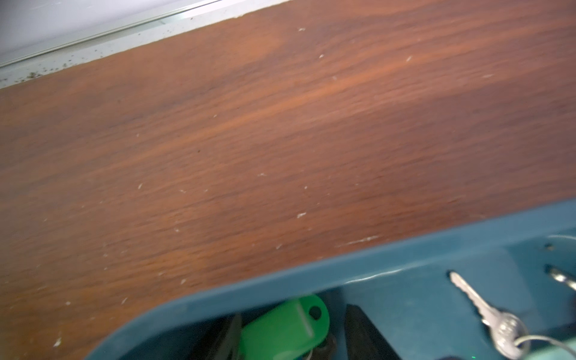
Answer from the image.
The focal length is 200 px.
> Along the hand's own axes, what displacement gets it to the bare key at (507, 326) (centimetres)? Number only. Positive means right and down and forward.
[+10.0, +0.4, -0.6]
